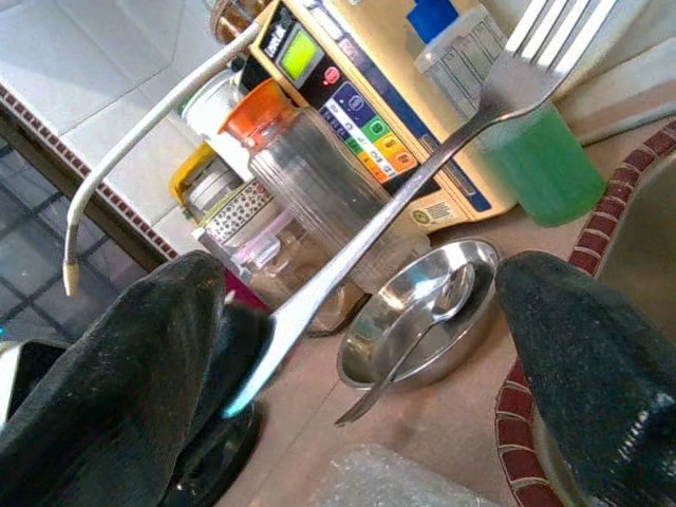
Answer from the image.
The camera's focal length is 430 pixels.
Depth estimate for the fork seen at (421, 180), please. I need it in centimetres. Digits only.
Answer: 14.5
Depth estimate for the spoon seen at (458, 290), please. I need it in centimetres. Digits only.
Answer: 34.7
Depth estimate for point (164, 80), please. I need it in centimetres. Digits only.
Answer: 99.8
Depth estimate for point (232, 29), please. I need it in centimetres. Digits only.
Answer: 50.8
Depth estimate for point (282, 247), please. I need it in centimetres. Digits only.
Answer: 47.1
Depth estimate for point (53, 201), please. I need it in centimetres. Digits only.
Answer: 101.3
